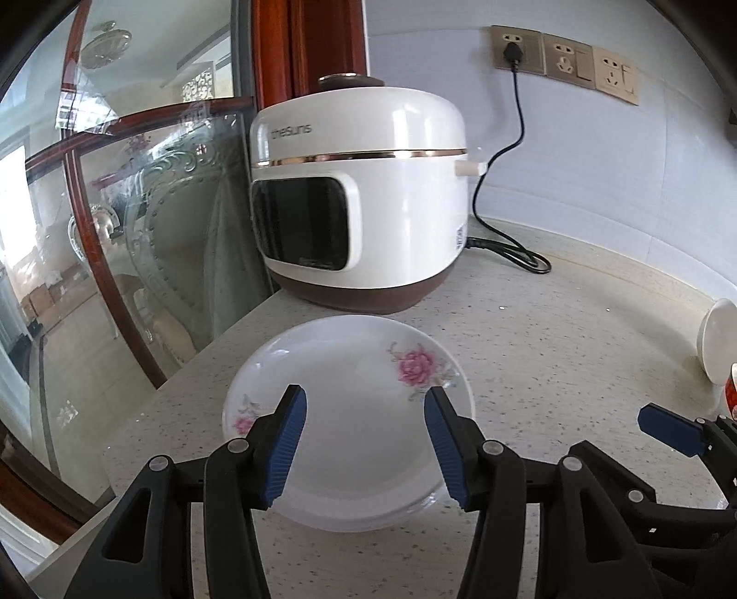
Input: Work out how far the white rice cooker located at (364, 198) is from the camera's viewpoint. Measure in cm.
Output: 19.7 centimeters
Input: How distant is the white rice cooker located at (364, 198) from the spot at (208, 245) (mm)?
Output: 471 millimeters
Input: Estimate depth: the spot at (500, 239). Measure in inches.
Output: 16.3 inches
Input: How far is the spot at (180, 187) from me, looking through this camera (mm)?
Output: 435 millimeters
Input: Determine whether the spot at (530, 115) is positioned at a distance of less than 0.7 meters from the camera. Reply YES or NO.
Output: YES
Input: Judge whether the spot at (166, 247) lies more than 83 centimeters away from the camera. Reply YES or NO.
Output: NO
